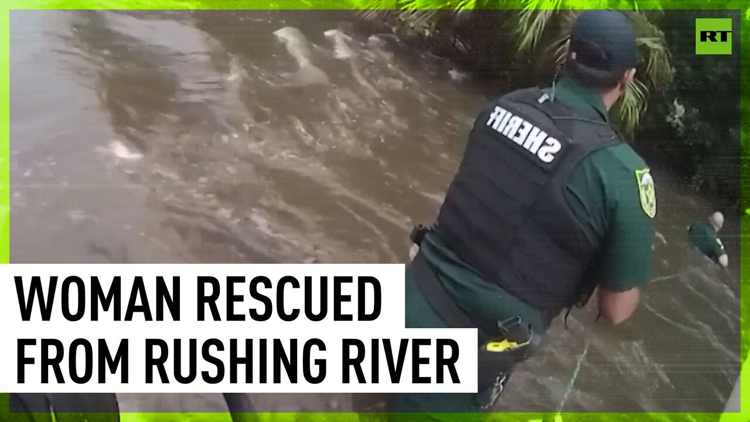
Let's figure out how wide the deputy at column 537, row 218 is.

Approx. 1.8 ft

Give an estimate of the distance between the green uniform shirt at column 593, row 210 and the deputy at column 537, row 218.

Approx. 0.4 ft

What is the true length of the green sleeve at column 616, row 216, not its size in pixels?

Approx. 1.1 ft

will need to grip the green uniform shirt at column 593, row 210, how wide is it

Approx. 1.7 ft

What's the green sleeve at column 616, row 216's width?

Approx. 0.6 ft

